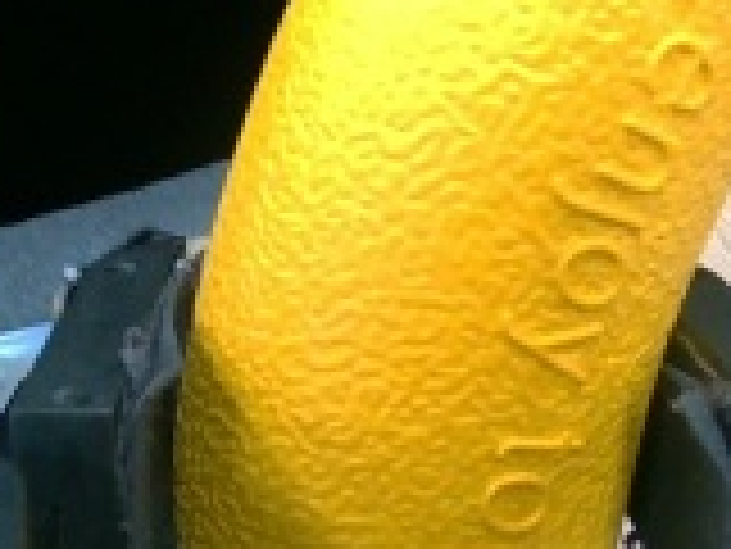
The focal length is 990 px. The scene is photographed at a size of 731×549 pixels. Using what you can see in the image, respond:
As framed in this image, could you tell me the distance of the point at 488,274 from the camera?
7.3cm

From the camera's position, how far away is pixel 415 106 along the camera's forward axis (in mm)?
72

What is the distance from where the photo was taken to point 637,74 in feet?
0.233

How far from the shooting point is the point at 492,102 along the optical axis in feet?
0.233

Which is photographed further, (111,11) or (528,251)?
(111,11)

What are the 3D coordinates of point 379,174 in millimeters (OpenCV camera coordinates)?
(1, -7, 74)

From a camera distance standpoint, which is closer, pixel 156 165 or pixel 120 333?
pixel 120 333

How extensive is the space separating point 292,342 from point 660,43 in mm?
35

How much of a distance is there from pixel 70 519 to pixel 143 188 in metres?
1.343

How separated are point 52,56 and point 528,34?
3.984 feet

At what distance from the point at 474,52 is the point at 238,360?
31mm

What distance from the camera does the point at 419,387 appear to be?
0.247 ft

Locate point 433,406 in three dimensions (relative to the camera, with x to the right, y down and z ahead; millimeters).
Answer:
(5, 10, 76)

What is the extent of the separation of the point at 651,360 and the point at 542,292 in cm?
1.4

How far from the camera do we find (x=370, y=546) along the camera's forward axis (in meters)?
0.078

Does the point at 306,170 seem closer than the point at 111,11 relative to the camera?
Yes

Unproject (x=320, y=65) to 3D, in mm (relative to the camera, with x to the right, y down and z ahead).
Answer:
(-4, -16, 76)

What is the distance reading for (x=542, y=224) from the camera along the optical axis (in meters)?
0.073

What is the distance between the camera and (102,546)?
0.074m

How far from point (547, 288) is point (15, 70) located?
48.61 inches

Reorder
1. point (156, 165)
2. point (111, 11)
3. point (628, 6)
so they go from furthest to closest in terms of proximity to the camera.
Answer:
point (156, 165)
point (111, 11)
point (628, 6)

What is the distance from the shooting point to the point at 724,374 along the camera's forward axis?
0.081m

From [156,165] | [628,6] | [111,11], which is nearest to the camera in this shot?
[628,6]
